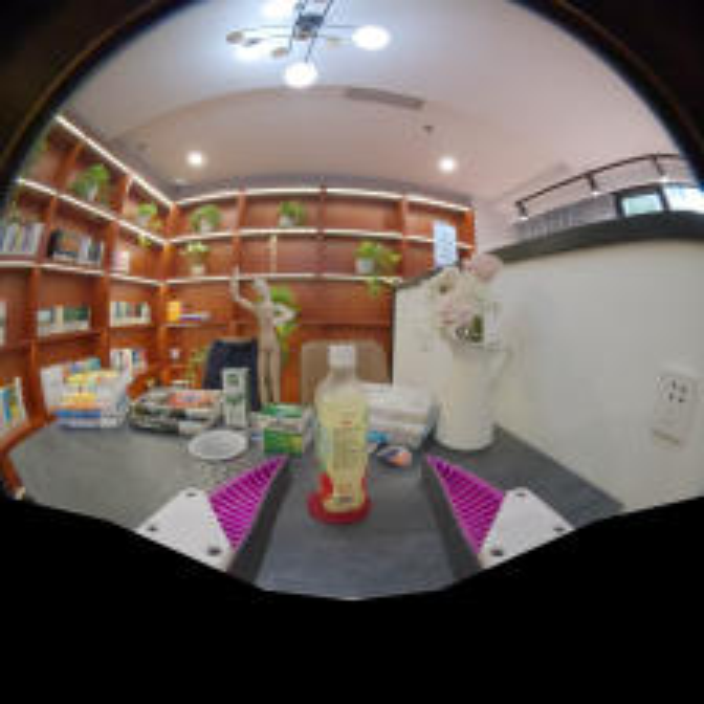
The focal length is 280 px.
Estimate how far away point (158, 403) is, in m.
0.527
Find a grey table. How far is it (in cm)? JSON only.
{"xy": [347, 551], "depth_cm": 24.4}
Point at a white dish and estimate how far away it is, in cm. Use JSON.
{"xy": [218, 447], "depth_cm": 33.0}
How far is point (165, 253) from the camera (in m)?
2.118
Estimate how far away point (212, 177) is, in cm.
203.8
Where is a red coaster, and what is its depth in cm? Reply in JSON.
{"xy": [341, 517], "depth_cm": 29.7}
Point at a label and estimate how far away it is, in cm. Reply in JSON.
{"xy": [344, 432], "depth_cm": 27.6}
